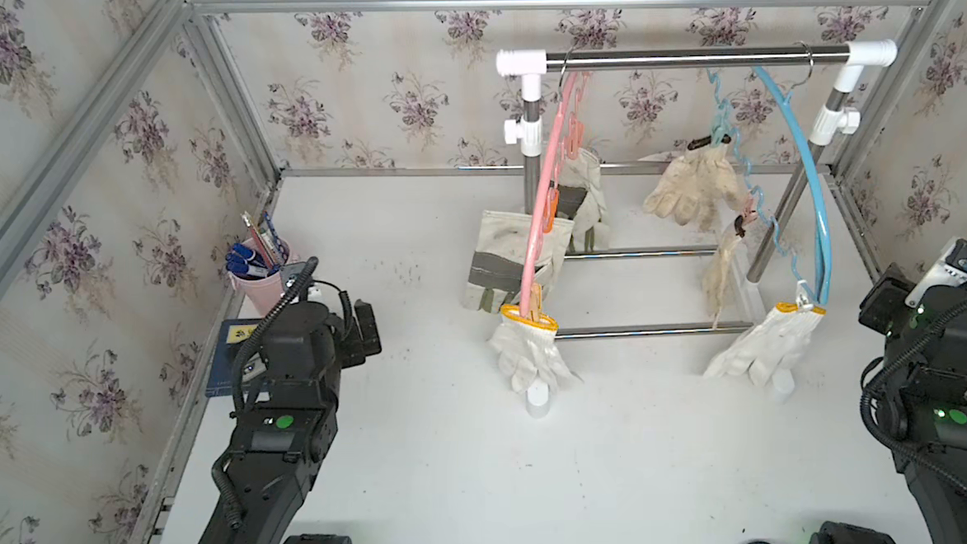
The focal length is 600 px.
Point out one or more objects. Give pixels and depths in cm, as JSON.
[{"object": "blue pens in bucket", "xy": [263, 254], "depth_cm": 98.0}]
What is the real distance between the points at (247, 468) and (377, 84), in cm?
76.4
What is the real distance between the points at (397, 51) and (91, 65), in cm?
45.1
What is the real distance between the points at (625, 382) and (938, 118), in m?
0.690
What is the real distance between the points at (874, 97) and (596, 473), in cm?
85.5
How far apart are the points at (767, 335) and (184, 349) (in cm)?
90.8
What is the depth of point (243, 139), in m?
1.167
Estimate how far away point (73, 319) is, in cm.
76.5
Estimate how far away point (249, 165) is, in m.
1.204
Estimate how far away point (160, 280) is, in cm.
93.4
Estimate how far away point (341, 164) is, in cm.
125.5
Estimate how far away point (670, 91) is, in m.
1.168
